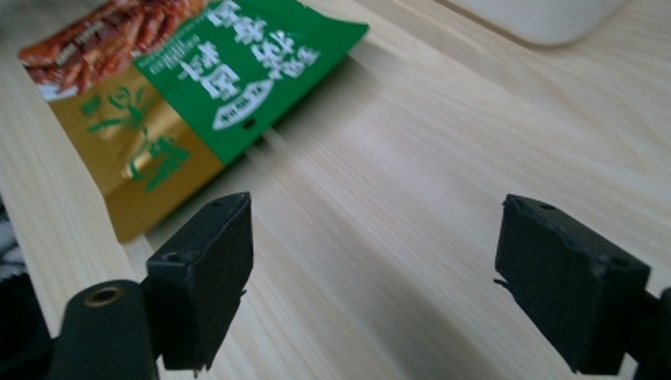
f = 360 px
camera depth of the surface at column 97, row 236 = 7 inches
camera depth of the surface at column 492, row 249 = 6 inches
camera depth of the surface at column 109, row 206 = 7 inches
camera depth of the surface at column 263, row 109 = 7 inches
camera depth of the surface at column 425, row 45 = 8 inches
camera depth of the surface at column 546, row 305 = 3 inches
